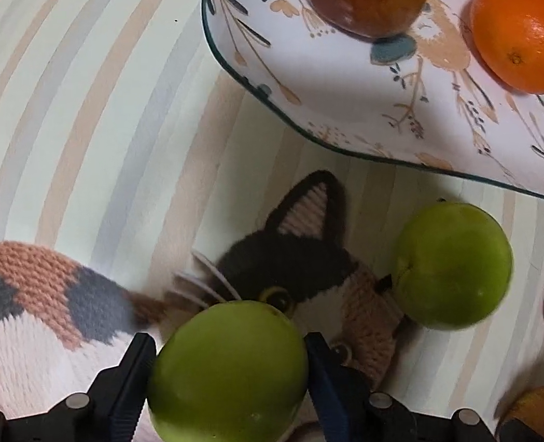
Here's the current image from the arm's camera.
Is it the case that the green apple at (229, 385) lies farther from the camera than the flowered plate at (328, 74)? no
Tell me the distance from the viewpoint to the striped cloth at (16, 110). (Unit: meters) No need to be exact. 0.13
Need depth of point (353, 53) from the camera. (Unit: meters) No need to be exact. 0.14
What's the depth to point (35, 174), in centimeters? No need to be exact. 13
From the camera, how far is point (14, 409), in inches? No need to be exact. 4
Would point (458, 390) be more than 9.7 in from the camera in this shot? no
